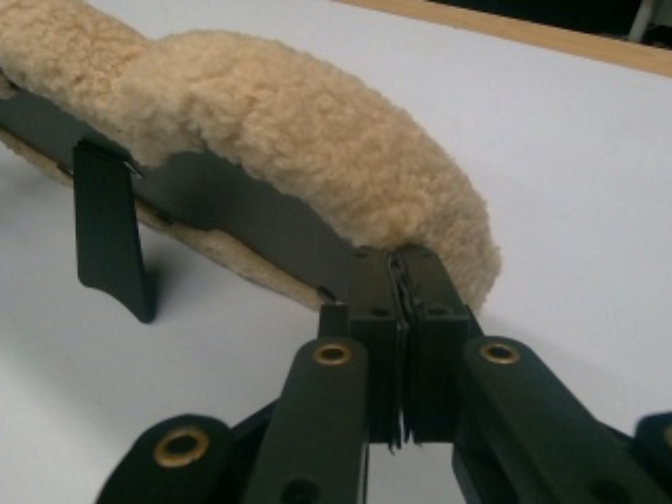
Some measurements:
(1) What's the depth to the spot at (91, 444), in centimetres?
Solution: I'd say 16.9 cm.
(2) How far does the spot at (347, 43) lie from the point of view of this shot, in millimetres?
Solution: It's roughly 393 mm from the lens.
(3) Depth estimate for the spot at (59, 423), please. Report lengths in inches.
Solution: The depth is 6.9 in.
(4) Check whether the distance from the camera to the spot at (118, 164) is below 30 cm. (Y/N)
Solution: Y
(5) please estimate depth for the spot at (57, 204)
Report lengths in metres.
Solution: About 0.264 m.
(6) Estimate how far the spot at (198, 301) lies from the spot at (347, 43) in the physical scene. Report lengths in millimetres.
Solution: They're about 282 mm apart.
